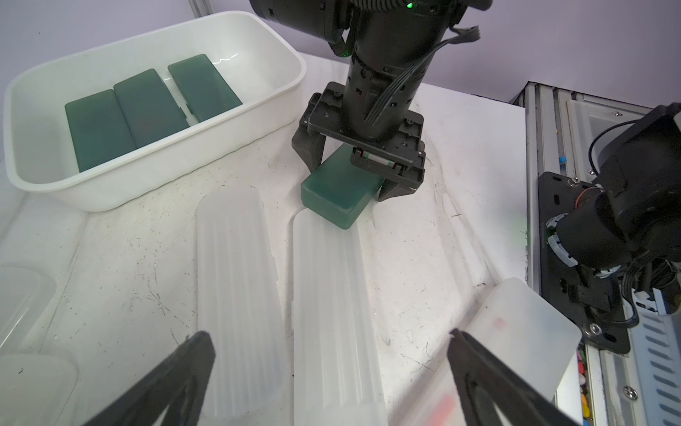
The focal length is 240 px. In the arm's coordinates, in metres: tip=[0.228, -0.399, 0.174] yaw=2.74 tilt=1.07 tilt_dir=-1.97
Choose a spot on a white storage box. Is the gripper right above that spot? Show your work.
White storage box: pixel (155, 148)
Going straight down, the gripper lands at: (337, 367)
Error right in the image ≈ -0.198 m
Error up in the image ≈ 0.190 m
Image right, in the arm's axes = (cos(yaw), sin(yaw)) = (cos(2.74), sin(2.74)) = (-0.920, 0.391)
Image up, in the arm's axes = (-sin(yaw), cos(yaw)) = (-0.391, -0.920)
Move = error right * image right + error up * image up = -0.198 * (-0.920, 0.391) + 0.190 * (-0.391, -0.920) = (0.108, -0.252) m
Goal = tip + move = (0.228, -0.399) + (0.108, -0.252) = (0.336, -0.651) m
Length of the move = sqrt(0.108^2 + (-0.252)^2) = 0.274 m
Lined up (within 0.02 m)? 0.274 >= 0.02, so no
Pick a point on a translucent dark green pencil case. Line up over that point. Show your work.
Translucent dark green pencil case: pixel (331, 191)
Going straight down, the gripper lands at: (337, 367)
Error right in the image ≈ -0.005 m
Error up in the image ≈ 0.152 m
Image right, in the arm's axes = (cos(yaw), sin(yaw)) = (cos(2.74), sin(2.74)) = (-0.920, 0.391)
Image up, in the arm's axes = (-sin(yaw), cos(yaw)) = (-0.391, -0.920)
Move = error right * image right + error up * image up = -0.005 * (-0.920, 0.391) + 0.152 * (-0.391, -0.920) = (-0.055, -0.142) m
Goal = tip + move = (0.228, -0.399) + (-0.055, -0.142) = (0.173, -0.541) m
Length of the move = sqrt((-0.055)^2 + (-0.142)^2) = 0.152 m
Already lined up (within 0.02 m)? 0.152 >= 0.02, so no
